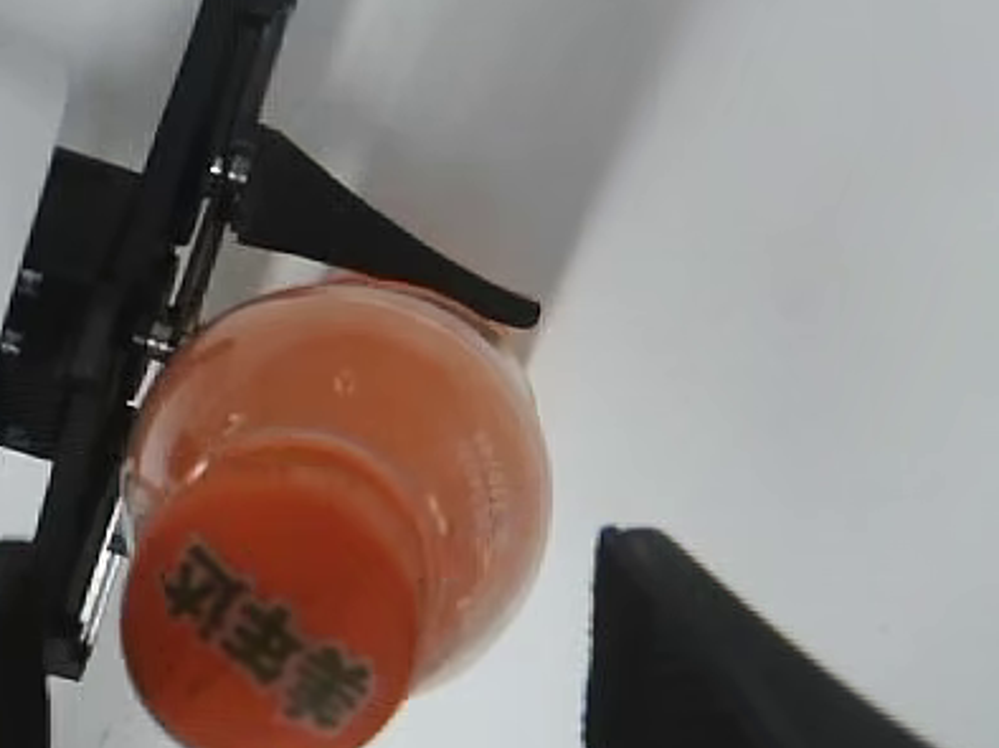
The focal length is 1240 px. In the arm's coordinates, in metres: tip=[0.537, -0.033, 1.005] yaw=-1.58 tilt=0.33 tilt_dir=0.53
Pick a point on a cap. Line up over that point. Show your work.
Cap: pixel (280, 614)
Where the gripper would land: (321, 629)
Gap right in the picture: about -0.003 m
Gap up in the picture: about 0.003 m
Picture right, in the arm's axes = (cos(yaw), sin(yaw)) = (cos(-1.58), sin(-1.58)) = (-0.009, -1.000)
Picture up, in the arm's axes = (-sin(yaw), cos(yaw)) = (1.000, -0.009)
Move = gap right * picture right + gap up * picture up = -0.003 * (-0.009, -1.000) + 0.003 * (1.000, -0.009) = (0.003, 0.003) m
Goal = tip + move = (0.537, -0.033) + (0.003, 0.003) = (0.540, -0.030) m
Distance to move = sqrt(0.003^2 + 0.003^2) = 0.004 m
Lined up before moving (within 0.02 m)? 0.004 < 0.02, so yes
